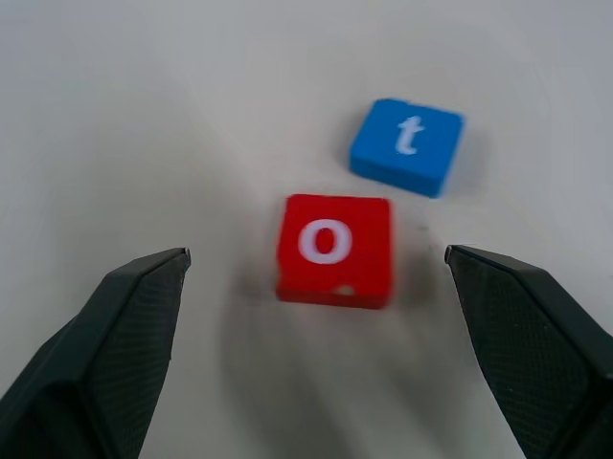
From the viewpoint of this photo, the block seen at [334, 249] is 10.6 centimetres away.
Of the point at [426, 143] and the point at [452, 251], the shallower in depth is the point at [452, 251].
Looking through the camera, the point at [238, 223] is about 12.7 centimetres away.
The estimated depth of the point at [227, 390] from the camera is 10.1 centimetres.
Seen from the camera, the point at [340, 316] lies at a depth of 10.9 centimetres.
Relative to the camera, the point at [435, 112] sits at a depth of 12.8 centimetres.
